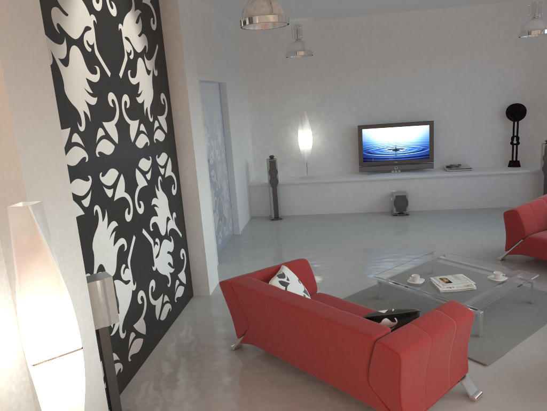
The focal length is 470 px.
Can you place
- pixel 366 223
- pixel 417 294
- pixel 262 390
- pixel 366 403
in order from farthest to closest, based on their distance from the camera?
pixel 366 223 > pixel 417 294 > pixel 262 390 > pixel 366 403

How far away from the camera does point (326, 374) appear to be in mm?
3343

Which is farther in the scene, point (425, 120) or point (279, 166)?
point (279, 166)

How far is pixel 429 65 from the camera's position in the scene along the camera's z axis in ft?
28.2

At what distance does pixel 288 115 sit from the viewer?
9.16m

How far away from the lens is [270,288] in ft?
12.1

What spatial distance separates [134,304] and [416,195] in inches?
236

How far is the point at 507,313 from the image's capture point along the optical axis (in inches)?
178

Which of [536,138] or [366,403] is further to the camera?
[536,138]

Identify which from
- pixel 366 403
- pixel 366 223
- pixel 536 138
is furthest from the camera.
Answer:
pixel 536 138

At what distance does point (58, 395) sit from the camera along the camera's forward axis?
227 centimetres

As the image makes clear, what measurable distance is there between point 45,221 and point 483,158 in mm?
8330

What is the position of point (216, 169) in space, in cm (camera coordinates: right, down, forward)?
(-85, -54, 705)

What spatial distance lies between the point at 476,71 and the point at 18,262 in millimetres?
8418

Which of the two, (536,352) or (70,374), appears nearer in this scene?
(70,374)

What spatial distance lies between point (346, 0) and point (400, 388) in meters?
5.87

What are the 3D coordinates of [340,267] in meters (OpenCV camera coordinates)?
(0.85, 0.79, 6.09)

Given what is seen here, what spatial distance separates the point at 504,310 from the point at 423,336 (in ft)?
7.06

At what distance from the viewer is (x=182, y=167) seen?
519cm

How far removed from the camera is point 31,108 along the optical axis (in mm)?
2482

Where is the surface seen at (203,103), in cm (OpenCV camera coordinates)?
(-97, -140, 654)

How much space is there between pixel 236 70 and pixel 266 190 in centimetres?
224

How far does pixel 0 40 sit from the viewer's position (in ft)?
7.46
